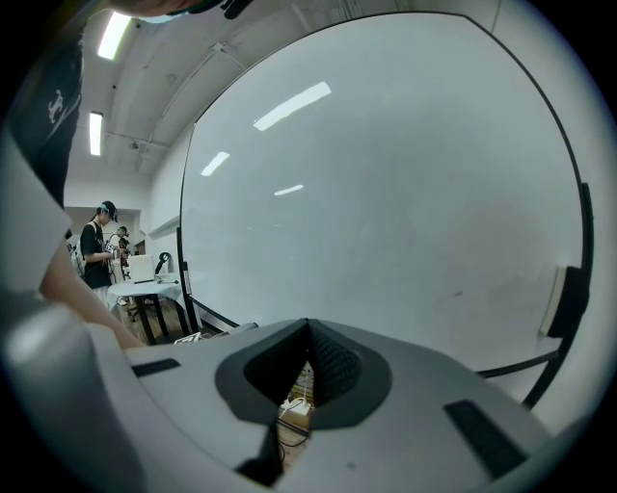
the point at (390, 315) depth value (m) ... 0.307
the point at (298, 127) distance from viewpoint (m) ... 0.363
the board located at (405, 174) camera depth (m) ... 0.270
